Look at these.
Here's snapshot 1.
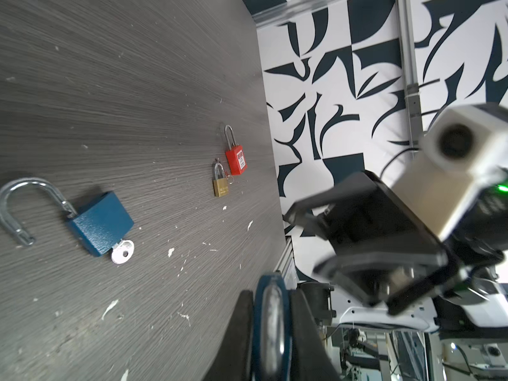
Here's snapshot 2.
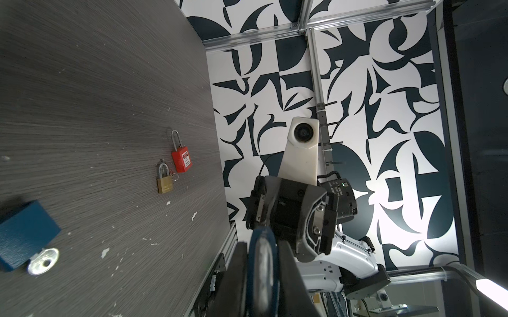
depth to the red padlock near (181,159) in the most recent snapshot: 0.39 meters
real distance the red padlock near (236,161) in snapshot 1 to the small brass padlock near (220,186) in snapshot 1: 0.07 meters
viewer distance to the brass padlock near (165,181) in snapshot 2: 0.34 meters
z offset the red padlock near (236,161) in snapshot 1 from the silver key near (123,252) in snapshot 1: 0.21 meters
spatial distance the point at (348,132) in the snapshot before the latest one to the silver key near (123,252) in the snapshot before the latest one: 0.70 meters
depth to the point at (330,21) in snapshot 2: 0.73 meters
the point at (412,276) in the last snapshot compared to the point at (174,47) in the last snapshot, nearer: the point at (174,47) in the last snapshot
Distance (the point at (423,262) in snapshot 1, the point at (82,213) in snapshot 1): 0.23 meters
